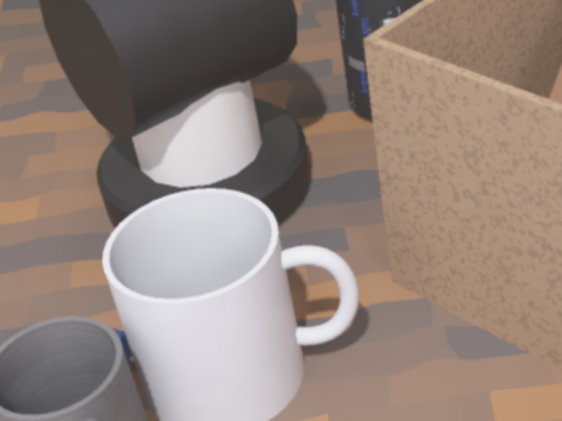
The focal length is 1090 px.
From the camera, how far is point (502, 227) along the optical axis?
1.840 feet

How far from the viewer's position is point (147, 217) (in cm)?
59.6

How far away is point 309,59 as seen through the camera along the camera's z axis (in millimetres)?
887

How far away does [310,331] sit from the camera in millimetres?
603

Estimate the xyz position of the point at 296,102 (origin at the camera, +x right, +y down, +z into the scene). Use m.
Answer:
(0.012, -0.083, 0.840)

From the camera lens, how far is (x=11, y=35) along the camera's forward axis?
989 millimetres

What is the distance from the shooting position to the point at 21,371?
571 millimetres

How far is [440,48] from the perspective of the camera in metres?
0.604

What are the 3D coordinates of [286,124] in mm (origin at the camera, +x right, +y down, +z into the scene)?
(4, -59, 754)

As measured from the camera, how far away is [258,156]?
0.729 m

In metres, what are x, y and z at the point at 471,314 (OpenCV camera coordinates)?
(0.110, 0.060, 0.623)

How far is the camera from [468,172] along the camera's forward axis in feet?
1.828
